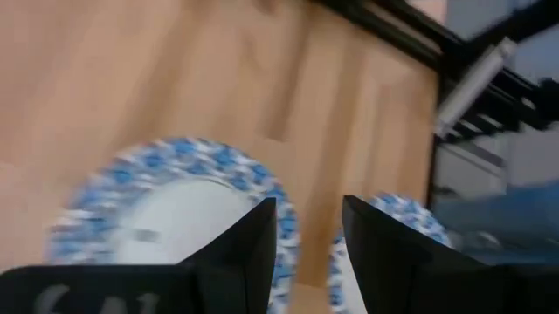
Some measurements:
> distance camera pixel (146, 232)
Roughly 24.5 centimetres
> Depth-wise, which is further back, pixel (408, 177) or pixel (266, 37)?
Pixel (408, 177)
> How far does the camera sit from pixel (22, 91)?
Roughly 24.8 centimetres
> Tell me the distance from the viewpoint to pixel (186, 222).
Roughly 25.9 centimetres
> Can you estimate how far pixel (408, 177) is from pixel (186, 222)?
Roughly 31.0 centimetres
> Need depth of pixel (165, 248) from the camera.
Roughly 24.9 centimetres
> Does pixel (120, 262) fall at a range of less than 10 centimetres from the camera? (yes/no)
No
